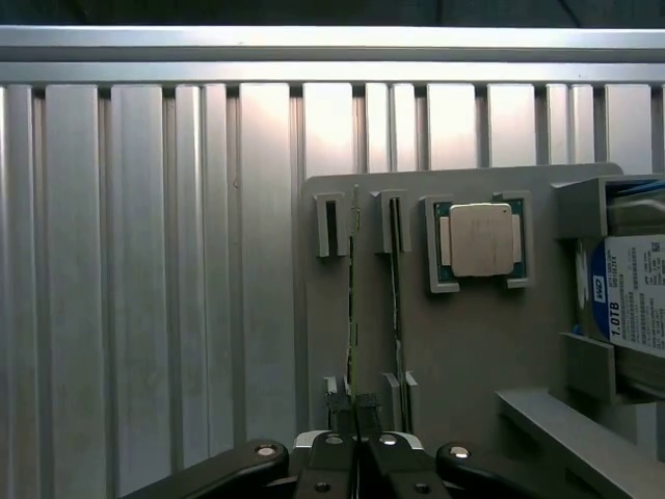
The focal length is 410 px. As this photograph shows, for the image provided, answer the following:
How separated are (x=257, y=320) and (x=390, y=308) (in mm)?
83

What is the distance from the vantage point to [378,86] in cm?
26.1

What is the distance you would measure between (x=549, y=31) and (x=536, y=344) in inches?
8.07

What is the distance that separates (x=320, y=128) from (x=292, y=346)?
0.454 ft

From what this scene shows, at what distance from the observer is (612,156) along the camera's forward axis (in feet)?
0.880

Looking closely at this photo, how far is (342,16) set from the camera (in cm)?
111.0

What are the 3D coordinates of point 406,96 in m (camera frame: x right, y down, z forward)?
(0.048, -0.102, 0.263)

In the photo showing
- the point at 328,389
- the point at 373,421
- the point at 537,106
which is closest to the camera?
the point at 373,421

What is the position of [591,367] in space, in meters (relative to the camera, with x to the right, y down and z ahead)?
(0.151, 0.066, 0.236)

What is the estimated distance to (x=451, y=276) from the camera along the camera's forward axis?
0.246 metres

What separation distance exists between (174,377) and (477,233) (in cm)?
20.5

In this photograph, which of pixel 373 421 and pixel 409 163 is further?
pixel 409 163

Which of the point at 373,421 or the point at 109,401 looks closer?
the point at 373,421

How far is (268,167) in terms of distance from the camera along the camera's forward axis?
25.7 cm

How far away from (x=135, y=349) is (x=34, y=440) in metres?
0.083

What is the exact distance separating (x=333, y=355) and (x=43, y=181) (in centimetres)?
20.9

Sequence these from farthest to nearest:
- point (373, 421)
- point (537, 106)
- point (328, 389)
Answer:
1. point (537, 106)
2. point (328, 389)
3. point (373, 421)

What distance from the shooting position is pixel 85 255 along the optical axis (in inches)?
9.86

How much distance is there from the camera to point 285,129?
25.8cm

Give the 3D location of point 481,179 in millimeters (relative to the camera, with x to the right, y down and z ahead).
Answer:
(95, -47, 258)

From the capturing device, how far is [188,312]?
253 millimetres

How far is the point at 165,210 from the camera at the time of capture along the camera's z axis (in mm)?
253
